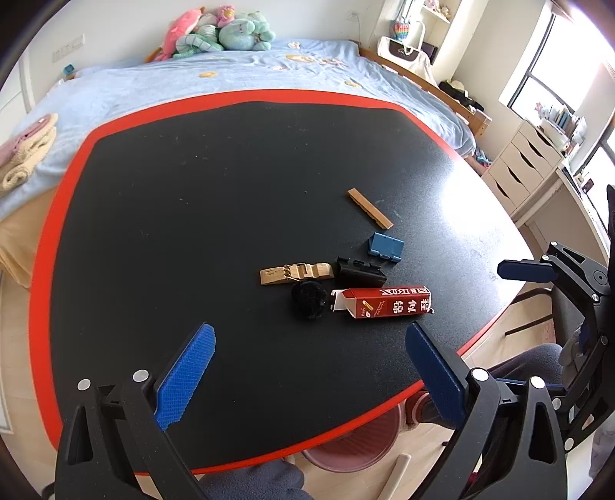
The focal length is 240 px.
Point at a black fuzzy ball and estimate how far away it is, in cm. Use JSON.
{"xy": [308, 299], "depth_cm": 16.3}
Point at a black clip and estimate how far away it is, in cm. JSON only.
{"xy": [360, 271], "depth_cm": 18.5}
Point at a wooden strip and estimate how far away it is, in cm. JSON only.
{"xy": [369, 207], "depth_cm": 24.1}
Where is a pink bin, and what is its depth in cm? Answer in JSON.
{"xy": [346, 450], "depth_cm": 39.5}
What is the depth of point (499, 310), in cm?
21.5
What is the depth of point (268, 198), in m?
0.225
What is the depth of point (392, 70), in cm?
96.3
